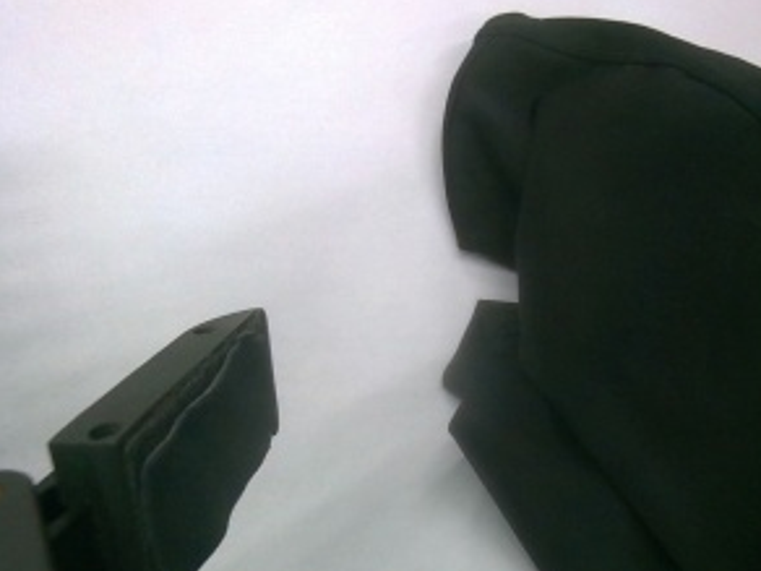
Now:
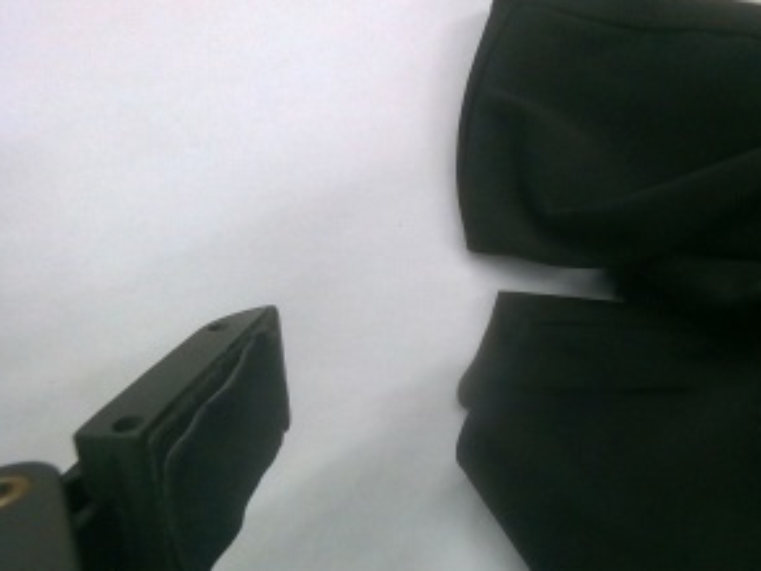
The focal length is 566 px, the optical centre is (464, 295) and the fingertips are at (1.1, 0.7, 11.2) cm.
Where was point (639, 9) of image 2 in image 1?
[593, 42]
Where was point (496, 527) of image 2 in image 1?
[497, 514]
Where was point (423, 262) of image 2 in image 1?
[419, 260]
